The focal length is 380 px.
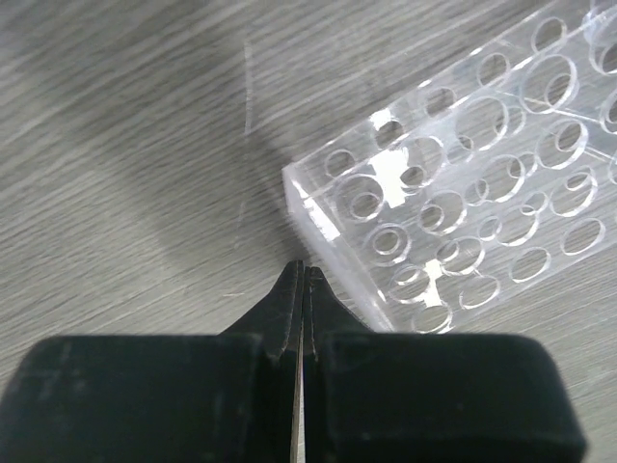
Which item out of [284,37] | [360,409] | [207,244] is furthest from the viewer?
[207,244]

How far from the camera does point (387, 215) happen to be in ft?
0.484

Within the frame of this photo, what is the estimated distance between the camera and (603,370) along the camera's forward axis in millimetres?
223

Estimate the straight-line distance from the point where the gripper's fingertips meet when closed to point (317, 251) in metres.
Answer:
0.012

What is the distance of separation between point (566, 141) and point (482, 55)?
0.051 m

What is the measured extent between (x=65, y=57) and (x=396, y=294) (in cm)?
14.8

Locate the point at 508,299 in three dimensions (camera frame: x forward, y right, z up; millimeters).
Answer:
(181, 96, -33)

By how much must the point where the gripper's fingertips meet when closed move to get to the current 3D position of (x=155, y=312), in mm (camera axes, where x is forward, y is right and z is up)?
(7, -62, -16)

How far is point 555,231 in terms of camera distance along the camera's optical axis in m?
0.164

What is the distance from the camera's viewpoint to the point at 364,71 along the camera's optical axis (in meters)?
0.121

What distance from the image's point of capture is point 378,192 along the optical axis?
0.142m

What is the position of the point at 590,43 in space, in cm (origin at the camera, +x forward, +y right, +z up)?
(12.6, 9.4, 6.3)

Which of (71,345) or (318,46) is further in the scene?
(318,46)

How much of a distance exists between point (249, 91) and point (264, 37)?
16 millimetres

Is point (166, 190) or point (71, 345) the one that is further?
point (166, 190)

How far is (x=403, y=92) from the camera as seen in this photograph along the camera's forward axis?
125 mm

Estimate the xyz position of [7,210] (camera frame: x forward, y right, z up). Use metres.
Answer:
(0.127, -0.103, 0.007)

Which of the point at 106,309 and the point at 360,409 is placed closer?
the point at 360,409

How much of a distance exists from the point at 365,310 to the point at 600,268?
0.380ft

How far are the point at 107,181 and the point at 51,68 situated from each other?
0.036 m

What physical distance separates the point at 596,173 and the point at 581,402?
0.168 meters

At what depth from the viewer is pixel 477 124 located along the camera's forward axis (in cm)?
13.5

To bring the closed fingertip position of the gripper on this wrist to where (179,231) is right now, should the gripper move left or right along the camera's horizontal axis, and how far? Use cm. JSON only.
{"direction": "left", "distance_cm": 4.6}

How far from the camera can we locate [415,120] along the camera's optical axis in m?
0.131

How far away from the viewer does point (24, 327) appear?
5.98 inches

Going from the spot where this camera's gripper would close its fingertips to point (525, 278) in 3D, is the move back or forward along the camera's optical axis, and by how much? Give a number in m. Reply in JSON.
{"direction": "forward", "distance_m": 0.026}

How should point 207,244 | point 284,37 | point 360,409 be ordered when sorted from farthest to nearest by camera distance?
point 207,244, point 284,37, point 360,409
